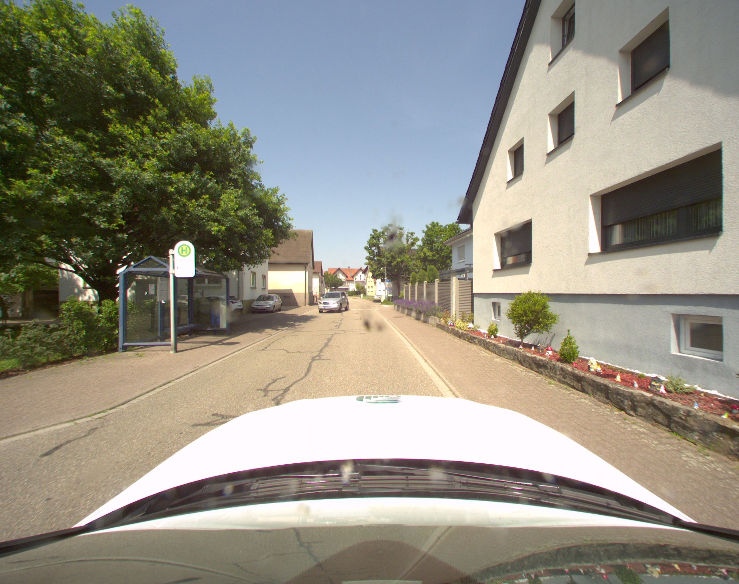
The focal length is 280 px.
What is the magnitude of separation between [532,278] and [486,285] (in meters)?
2.54

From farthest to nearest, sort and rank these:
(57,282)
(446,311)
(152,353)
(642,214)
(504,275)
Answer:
(57,282) > (446,311) > (504,275) > (152,353) > (642,214)

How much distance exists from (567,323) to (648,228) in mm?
2311

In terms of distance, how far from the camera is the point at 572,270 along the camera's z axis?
6.09 meters

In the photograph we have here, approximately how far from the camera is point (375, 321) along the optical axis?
50.6 feet

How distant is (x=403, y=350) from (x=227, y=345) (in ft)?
18.0

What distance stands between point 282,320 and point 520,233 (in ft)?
42.6

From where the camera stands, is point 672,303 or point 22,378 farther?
point 22,378

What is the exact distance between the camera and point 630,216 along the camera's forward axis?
5096mm

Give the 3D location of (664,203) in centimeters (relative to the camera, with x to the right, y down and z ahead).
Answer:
(475, -141, 453)

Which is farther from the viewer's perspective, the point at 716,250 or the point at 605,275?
the point at 605,275

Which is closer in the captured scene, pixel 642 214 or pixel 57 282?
pixel 642 214

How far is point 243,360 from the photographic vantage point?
675 cm

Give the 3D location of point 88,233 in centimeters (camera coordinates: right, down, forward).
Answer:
(-862, -170, 833)

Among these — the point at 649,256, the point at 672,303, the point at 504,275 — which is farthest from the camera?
the point at 504,275

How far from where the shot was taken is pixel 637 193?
4.95 meters

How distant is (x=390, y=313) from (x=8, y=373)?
17.0 meters

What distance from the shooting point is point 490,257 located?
9614 millimetres

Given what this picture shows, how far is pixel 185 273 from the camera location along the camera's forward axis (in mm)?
7272

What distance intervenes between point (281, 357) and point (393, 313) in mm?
13716

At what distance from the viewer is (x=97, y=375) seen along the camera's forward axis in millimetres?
5306

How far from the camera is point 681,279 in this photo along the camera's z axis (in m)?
4.09

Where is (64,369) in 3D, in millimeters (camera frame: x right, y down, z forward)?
(-6409, 1610, 5714)
